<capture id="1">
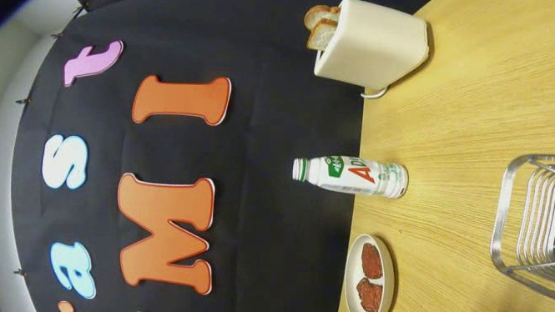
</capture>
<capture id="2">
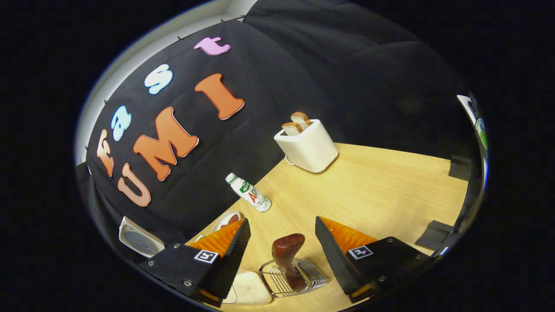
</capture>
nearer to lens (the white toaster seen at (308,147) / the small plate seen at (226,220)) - The white toaster
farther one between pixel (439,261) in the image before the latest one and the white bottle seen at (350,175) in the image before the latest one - The white bottle seen at (350,175) in the image before the latest one
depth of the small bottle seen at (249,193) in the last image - 16 inches
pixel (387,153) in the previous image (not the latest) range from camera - 19 inches
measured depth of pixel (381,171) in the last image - 10 inches
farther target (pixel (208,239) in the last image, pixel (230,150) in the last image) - Pixel (230,150) in the last image
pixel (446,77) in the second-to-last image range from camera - 12 inches
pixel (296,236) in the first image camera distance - 28 inches
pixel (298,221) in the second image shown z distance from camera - 13 inches
